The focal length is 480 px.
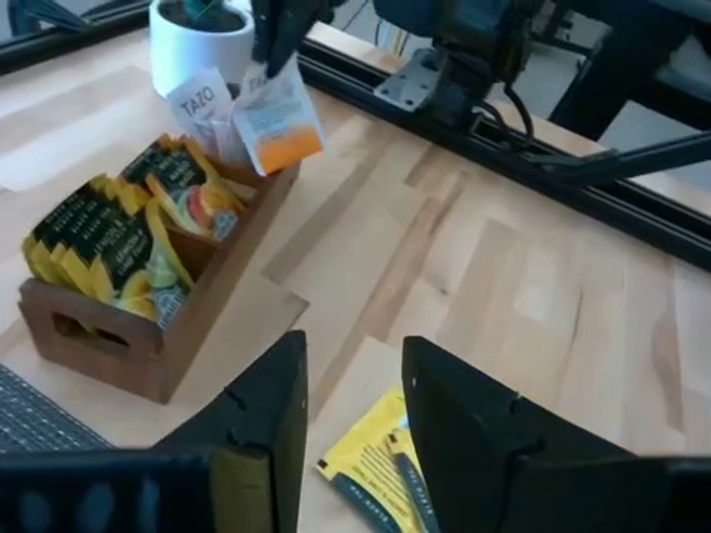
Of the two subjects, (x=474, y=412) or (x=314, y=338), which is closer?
(x=474, y=412)

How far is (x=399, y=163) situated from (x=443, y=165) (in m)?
0.051

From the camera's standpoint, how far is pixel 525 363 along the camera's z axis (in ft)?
1.140

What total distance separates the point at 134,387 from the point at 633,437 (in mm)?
317

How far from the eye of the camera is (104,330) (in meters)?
0.231

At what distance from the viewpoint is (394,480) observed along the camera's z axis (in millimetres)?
257

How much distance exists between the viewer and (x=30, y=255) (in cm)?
20.7

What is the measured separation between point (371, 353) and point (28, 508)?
0.945 ft

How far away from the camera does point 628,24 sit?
0.720 m

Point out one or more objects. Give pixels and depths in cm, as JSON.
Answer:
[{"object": "white pot", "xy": [196, 37], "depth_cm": 41.0}]

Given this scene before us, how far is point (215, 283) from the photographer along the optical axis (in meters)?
0.276

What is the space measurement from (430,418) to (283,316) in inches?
9.35

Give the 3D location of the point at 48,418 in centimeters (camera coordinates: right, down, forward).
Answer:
(-15.8, 7.8, 23.3)

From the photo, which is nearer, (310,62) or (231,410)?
(231,410)

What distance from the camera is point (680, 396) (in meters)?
0.367

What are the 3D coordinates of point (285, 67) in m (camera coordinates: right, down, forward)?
(-0.050, -0.140, 0.333)

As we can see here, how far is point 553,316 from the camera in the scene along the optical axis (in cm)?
39.0

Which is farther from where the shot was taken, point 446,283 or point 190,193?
point 446,283
